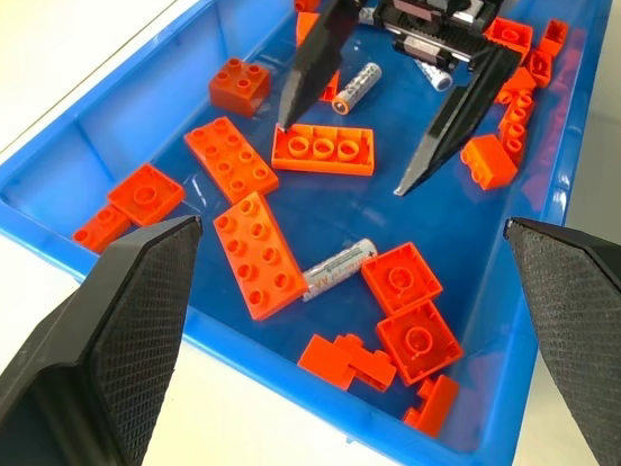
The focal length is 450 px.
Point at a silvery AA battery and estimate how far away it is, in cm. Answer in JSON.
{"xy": [332, 271], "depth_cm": 22.3}
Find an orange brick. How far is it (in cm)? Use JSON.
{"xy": [264, 268], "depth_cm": 21.8}
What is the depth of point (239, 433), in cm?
19.2
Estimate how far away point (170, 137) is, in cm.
27.2
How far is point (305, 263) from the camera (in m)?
0.233
